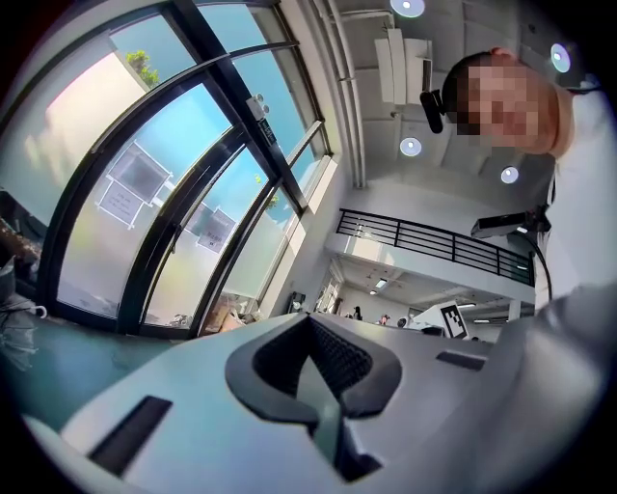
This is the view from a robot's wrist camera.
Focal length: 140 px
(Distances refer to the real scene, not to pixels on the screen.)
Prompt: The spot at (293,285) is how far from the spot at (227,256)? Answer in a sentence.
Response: It's about 146 cm.

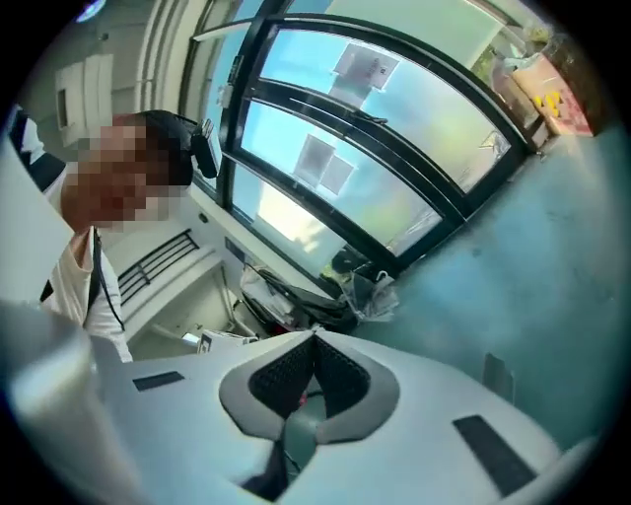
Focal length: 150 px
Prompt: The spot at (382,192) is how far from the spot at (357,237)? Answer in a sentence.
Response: It's about 53 cm.

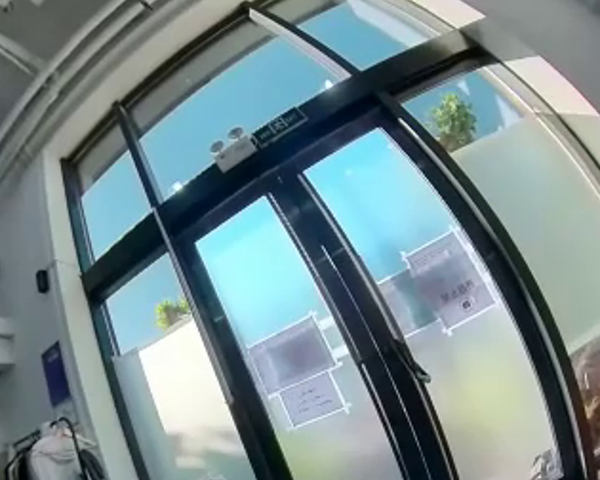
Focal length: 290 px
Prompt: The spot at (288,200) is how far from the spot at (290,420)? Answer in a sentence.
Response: It's about 142 cm.

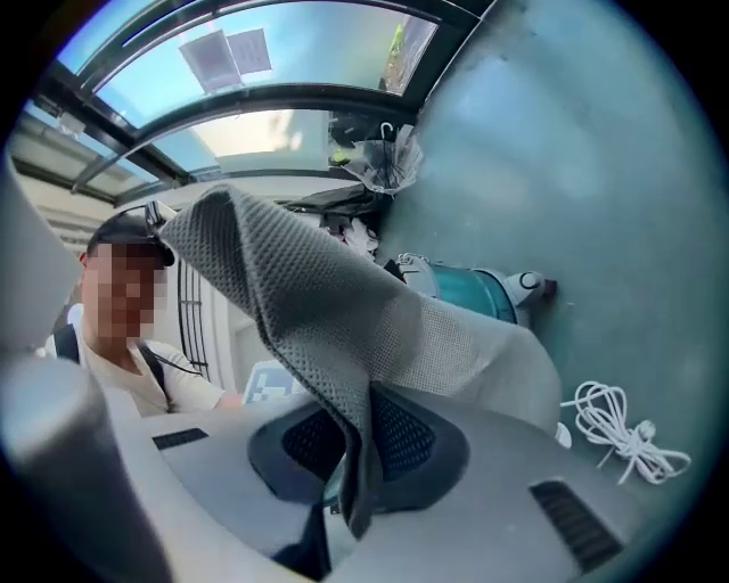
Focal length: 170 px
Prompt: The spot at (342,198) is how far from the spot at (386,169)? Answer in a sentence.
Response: It's about 52 cm.

